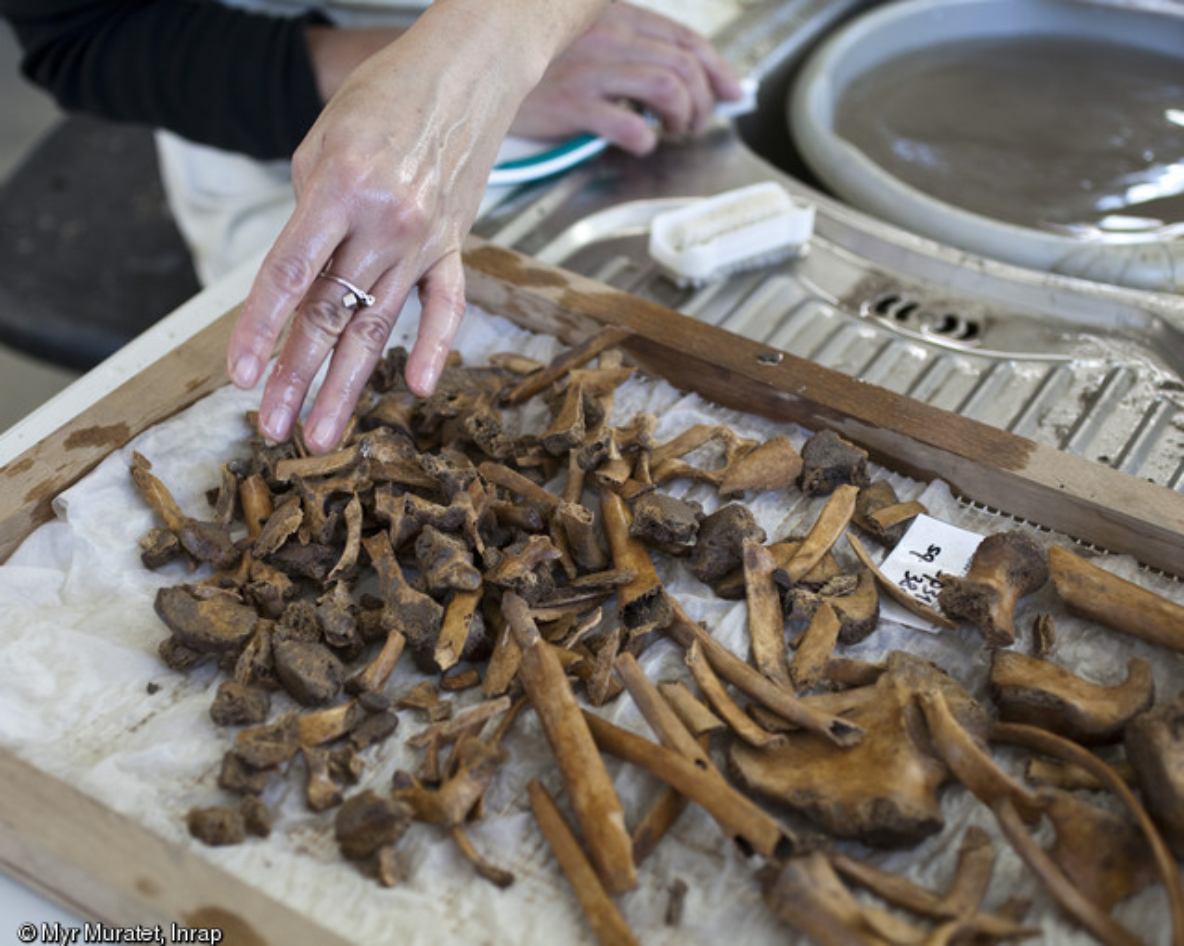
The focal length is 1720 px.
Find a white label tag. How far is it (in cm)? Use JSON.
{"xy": [926, 566], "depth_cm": 69.3}
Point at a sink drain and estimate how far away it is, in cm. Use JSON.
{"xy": [923, 319], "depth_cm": 83.5}
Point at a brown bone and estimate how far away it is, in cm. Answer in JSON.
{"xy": [1068, 696], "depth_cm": 62.4}
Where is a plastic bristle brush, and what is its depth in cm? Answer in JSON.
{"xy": [730, 234], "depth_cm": 85.2}
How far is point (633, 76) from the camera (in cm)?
91.5
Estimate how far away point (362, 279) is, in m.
0.695
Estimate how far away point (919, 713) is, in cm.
62.7
